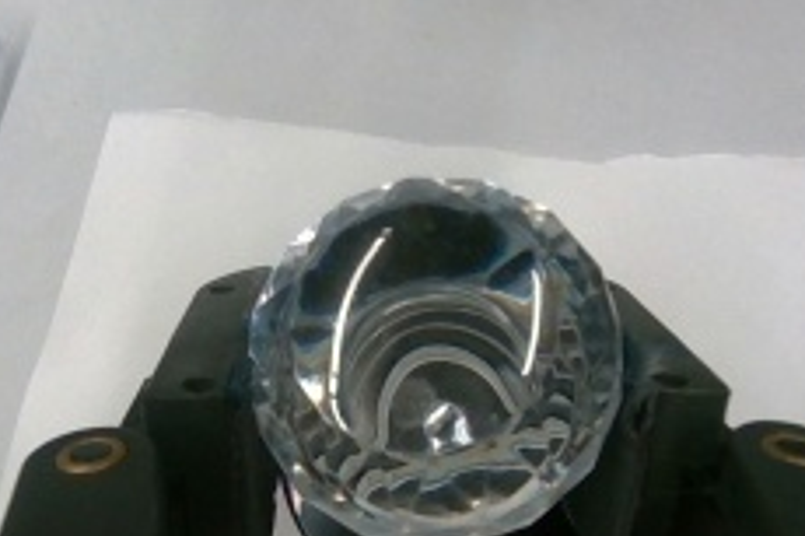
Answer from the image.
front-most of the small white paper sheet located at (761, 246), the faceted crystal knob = The faceted crystal knob
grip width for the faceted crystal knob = 4.5 centimetres
